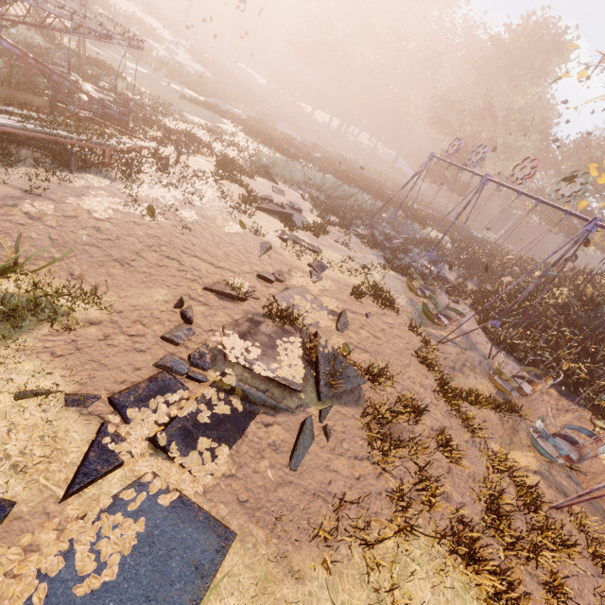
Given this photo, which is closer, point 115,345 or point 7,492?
point 7,492

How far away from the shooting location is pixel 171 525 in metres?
4.04

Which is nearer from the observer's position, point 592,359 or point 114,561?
point 114,561

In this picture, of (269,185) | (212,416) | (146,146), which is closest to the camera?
(212,416)

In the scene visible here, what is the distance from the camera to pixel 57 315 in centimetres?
579

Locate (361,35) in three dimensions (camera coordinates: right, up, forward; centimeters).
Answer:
(1036, 4682, 5303)

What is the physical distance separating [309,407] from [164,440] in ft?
10.0

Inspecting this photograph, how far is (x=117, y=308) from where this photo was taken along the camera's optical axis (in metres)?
6.54

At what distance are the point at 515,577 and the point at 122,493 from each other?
7048mm

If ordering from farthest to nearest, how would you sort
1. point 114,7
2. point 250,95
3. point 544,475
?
point 250,95, point 114,7, point 544,475

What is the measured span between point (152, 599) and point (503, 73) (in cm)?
6413

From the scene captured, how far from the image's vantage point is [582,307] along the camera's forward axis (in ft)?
49.1

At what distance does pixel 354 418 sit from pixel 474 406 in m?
5.00

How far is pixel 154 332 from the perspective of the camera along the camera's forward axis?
6.47 metres

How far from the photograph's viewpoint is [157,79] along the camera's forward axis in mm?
28953

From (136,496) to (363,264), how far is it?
13.8 m

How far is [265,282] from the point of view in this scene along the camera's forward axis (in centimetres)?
1010

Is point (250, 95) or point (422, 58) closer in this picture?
point (250, 95)

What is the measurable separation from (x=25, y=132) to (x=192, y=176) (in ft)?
19.7

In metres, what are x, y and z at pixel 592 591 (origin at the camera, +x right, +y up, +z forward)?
(5.78, -5.76, 6.03)

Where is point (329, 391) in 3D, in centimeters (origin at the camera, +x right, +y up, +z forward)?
(64, -212, 717)

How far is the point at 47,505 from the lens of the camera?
12.1 feet

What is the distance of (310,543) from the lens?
15.1ft
